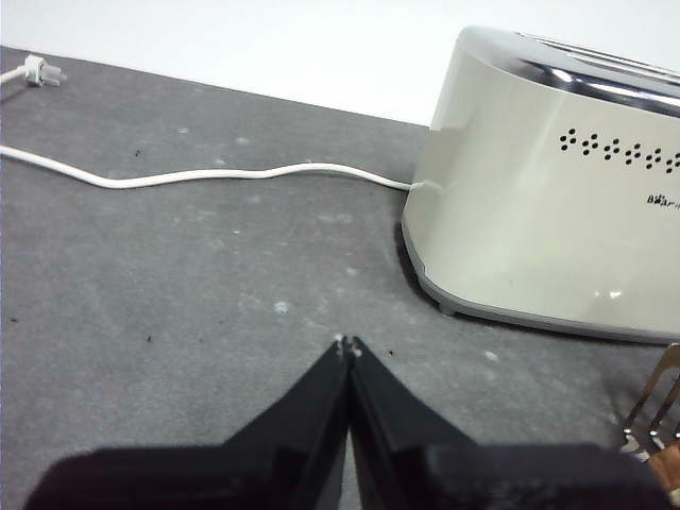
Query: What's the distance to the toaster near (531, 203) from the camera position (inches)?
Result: It's about 11.7 inches away.
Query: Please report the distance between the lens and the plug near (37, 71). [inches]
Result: Around 21.9 inches.
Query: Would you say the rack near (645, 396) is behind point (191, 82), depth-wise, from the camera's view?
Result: No.
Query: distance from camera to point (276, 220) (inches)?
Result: I'd estimate 17.0 inches.
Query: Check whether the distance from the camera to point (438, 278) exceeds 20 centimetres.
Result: Yes.
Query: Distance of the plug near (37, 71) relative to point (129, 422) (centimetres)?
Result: 49.8 centimetres or so.
